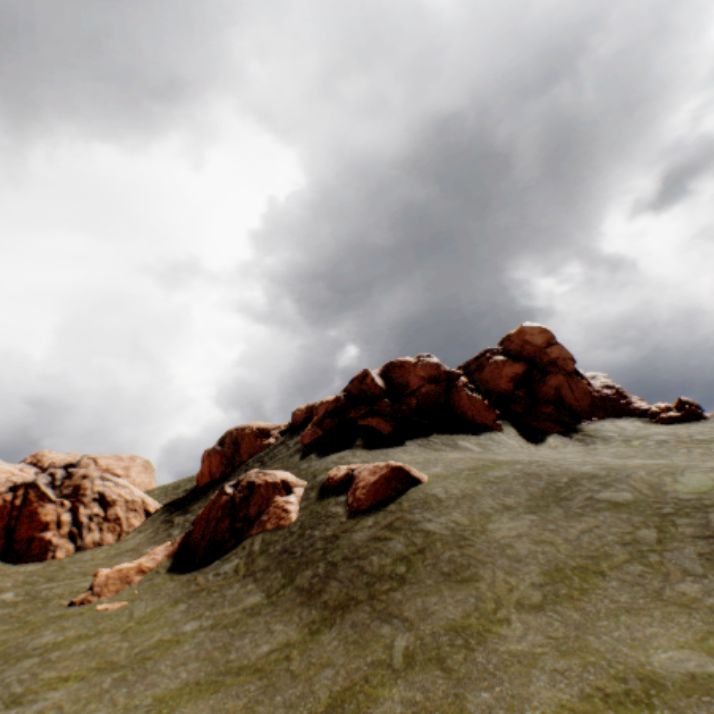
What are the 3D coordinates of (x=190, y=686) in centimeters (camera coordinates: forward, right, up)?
(1181, -387, -766)

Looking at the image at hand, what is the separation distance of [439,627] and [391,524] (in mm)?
5186

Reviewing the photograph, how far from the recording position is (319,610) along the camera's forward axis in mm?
13734

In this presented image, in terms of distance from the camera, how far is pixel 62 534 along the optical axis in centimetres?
2938

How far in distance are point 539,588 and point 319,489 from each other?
1133 cm

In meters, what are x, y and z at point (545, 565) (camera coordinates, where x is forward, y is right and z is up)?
(13.35, 4.78, -5.38)

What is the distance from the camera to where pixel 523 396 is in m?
35.1

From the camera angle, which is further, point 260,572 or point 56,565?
point 56,565

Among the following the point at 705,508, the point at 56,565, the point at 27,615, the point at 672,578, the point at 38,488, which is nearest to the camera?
the point at 672,578

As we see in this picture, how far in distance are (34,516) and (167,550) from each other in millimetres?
12175

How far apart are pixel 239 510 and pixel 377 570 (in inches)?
384

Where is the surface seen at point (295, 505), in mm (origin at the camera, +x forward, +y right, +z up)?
(21402, -2639, -6324)

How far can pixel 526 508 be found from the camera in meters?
16.4

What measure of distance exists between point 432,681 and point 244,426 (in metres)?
28.9

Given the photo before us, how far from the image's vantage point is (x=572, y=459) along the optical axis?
21372mm

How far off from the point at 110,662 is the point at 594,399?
1268 inches

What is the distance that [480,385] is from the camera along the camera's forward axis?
37110 mm

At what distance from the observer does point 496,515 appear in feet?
53.1

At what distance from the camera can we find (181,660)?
517 inches

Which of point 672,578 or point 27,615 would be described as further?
point 27,615

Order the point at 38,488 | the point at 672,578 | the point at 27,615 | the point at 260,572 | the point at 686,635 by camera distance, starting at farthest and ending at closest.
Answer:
the point at 38,488
the point at 27,615
the point at 260,572
the point at 672,578
the point at 686,635

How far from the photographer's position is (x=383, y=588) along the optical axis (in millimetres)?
13808

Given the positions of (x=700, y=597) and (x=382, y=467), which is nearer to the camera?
(x=700, y=597)
